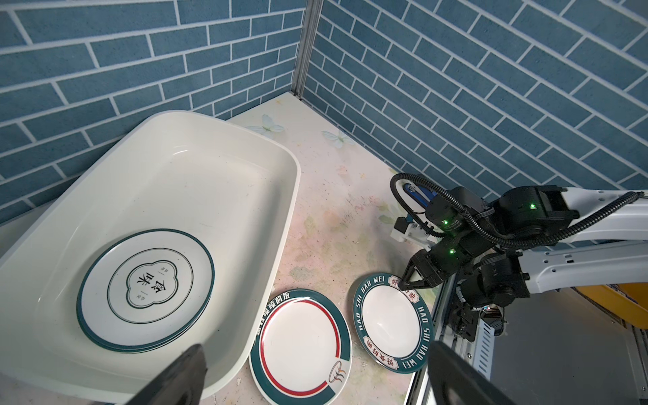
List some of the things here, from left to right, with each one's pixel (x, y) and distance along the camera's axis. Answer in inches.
1. white plate: [146, 289]; 14.2 in
2. white plastic basin: [233, 188]; 20.5 in
3. white plate: [300, 353]; 15.7 in
4. white plate: [393, 324]; 18.6 in

